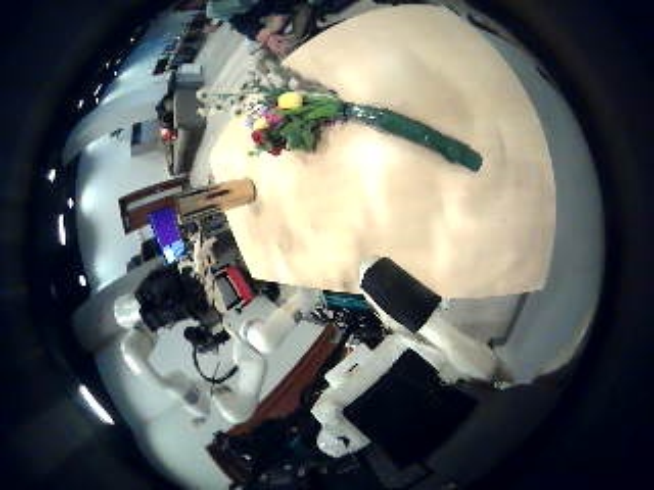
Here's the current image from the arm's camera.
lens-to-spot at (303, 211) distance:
0.456 metres
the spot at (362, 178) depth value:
0.324 metres
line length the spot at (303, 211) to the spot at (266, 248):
0.292 metres
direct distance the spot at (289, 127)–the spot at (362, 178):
0.188 metres
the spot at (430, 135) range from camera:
0.189 metres
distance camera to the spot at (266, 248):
0.649 metres
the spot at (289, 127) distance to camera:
0.256 metres
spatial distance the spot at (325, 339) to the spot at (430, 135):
2.073 metres
